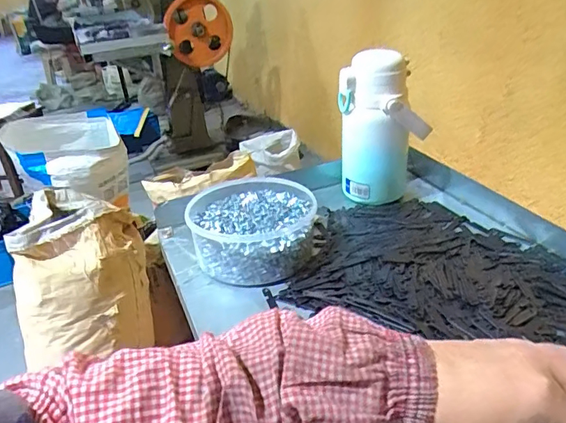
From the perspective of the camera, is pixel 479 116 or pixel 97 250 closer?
pixel 97 250

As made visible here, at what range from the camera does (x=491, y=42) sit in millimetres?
1504

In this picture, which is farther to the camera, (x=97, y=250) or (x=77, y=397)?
(x=97, y=250)

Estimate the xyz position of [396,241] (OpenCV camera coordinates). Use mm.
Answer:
(136, 36, 567)

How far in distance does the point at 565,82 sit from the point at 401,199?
94.0 centimetres

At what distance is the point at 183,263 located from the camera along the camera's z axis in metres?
0.582

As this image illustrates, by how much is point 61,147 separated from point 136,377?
1.583 m

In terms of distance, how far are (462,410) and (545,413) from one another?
0.047 m

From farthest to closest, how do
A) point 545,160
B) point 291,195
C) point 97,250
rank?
point 545,160, point 97,250, point 291,195

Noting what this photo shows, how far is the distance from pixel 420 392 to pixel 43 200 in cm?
121.6

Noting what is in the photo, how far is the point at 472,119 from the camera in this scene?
1.679m

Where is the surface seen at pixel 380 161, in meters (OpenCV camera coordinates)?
(0.133, -0.069, 0.646)

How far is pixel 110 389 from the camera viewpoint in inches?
10.75

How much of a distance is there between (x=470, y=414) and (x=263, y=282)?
0.282 meters

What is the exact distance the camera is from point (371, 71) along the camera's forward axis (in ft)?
1.983

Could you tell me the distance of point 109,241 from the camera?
1.197 meters

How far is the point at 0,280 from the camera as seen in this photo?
76.78 inches

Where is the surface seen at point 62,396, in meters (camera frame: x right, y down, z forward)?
(-0.125, 0.105, 0.271)

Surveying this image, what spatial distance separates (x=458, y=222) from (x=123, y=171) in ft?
4.040

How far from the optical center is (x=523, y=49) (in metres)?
1.394

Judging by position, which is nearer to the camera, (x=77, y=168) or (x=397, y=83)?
(x=397, y=83)

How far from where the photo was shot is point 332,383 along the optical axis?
278mm

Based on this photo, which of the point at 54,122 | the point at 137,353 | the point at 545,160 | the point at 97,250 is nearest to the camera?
the point at 137,353
